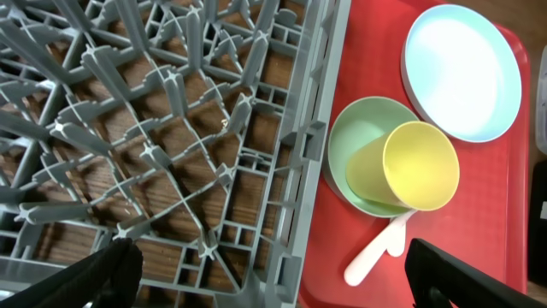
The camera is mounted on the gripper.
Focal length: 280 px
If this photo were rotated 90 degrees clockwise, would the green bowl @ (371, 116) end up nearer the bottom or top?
bottom
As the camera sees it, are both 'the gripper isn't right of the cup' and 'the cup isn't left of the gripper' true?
yes
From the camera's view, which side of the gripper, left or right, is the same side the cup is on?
right
